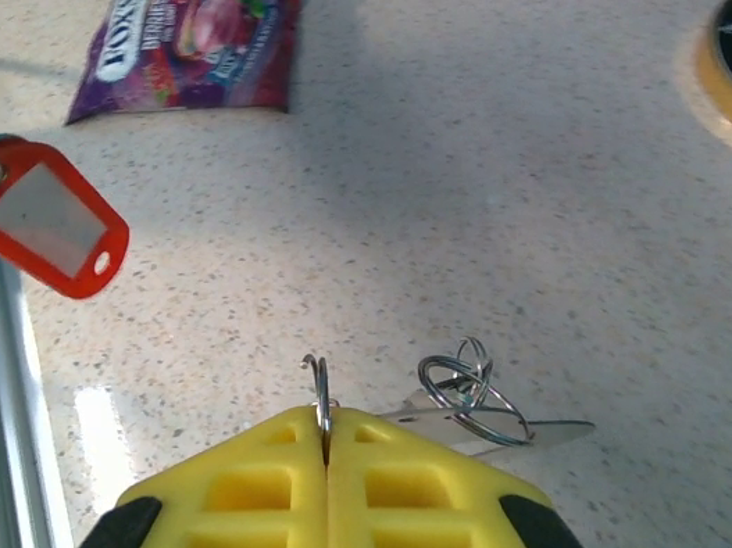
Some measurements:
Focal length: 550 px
The up/down offset of the packet at (186, 43) from the tool axis, in the gripper frame, is 2.4 cm up.
To reach the packet at (186, 43), the hand has to go left.
The fingertips would draw level with the packet at (186, 43) after a forward move of 34.0 cm.
